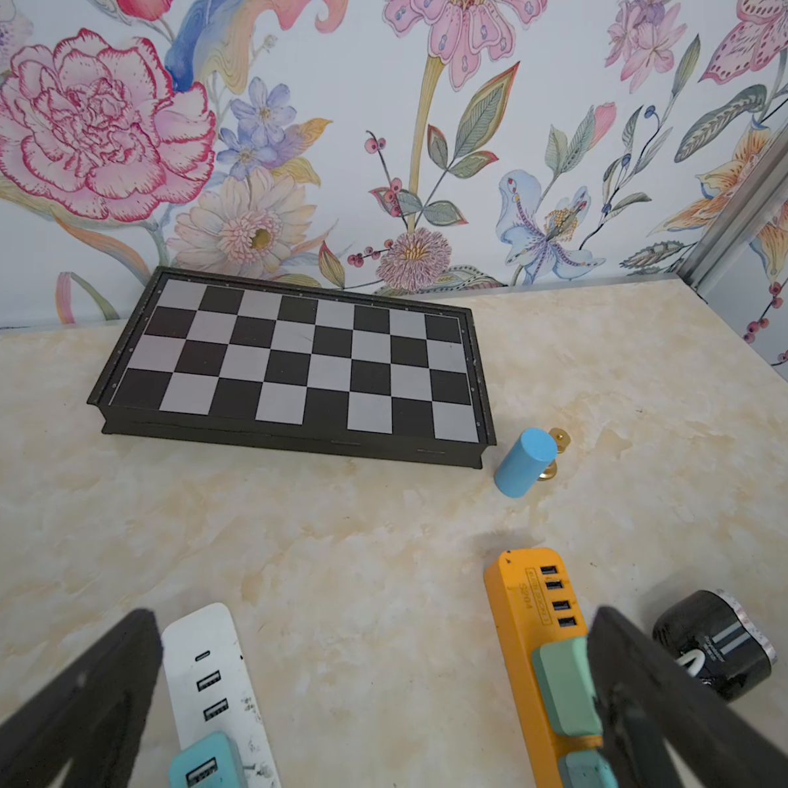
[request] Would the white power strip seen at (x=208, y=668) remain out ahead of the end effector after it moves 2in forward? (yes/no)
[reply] yes
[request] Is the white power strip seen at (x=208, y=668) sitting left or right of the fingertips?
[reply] left
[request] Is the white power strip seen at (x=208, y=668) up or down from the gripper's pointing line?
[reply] down
